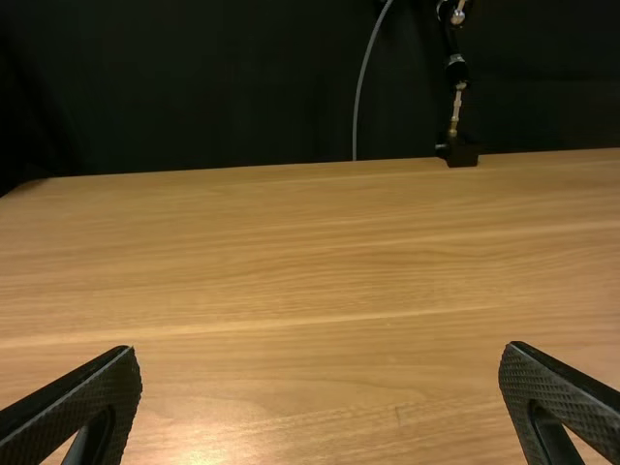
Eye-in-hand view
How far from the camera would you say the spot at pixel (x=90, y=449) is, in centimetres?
The camera is 6.5 centimetres from the spot at pixel (x=90, y=449).

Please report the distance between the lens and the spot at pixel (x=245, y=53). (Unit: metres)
Depth: 0.607 metres.

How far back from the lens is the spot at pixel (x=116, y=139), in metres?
Approximately 0.657 metres.

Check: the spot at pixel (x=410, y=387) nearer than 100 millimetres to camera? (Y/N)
N

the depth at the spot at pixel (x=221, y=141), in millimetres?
Looks like 677 millimetres.

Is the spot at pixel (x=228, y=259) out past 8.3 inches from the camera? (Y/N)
Y

